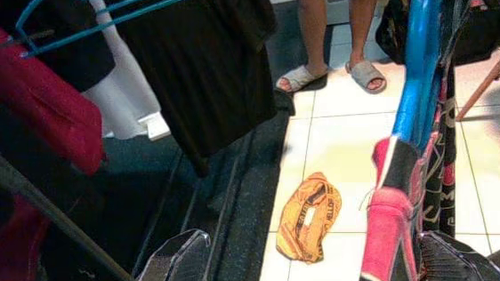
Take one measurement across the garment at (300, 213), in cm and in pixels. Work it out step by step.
True span ≈ 15.9 cm
Edges: (284, 208), (331, 224)
Span in the image = √((331 − 284)² + (224 − 208)²) = 50 px
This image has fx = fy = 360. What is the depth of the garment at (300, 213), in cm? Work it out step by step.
Distance from the camera = focal length × true span / span in the image = 360 × 15.9 / 50 = 114.5 cm
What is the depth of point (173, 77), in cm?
85.7
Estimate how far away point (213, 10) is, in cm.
84.3
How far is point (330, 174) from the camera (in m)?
1.23
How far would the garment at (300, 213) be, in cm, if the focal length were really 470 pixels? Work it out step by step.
Distance from the camera = focal length × true span / span in the image = 470 × 15.9 / 50 = 149.5 cm
